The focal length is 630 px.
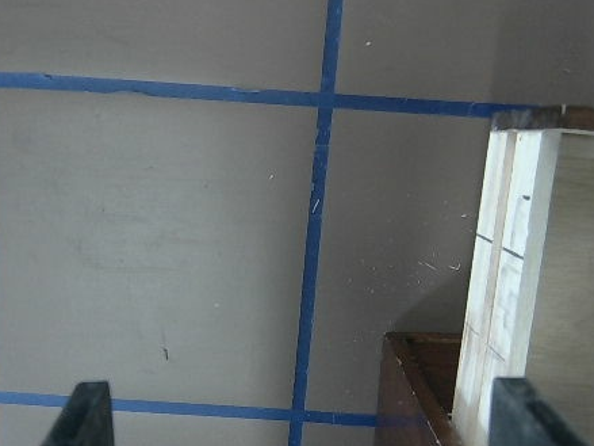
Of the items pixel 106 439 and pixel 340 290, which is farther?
pixel 340 290

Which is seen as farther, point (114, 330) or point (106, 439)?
point (114, 330)

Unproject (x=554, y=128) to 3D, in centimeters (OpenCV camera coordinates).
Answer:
(10.3, -3.8, 26.2)

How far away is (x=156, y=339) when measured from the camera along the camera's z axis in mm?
462

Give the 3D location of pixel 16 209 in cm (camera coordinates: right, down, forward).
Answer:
(-19.8, -1.0, 43.6)

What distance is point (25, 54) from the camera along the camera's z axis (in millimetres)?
414

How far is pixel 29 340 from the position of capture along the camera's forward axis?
0.457 metres

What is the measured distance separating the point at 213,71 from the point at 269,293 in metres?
0.161

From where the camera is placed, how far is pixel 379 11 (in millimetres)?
422

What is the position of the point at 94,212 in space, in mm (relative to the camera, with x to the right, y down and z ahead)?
(-143, -8, 439)

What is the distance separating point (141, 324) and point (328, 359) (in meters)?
0.141

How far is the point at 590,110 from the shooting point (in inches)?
10.08

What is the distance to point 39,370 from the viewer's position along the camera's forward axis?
46.2cm

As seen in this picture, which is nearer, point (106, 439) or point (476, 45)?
point (106, 439)

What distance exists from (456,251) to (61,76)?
0.983 feet

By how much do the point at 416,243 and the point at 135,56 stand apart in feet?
0.763

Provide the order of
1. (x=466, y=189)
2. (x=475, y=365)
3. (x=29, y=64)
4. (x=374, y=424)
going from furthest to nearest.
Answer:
(x=374, y=424)
(x=466, y=189)
(x=29, y=64)
(x=475, y=365)

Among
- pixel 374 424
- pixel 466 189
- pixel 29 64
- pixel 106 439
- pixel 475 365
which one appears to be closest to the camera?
pixel 106 439

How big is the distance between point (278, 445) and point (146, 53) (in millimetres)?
304

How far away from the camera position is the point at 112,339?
460 mm

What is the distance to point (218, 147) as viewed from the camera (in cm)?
43.4

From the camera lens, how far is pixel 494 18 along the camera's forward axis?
1.400 feet

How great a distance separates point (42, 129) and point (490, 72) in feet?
1.003
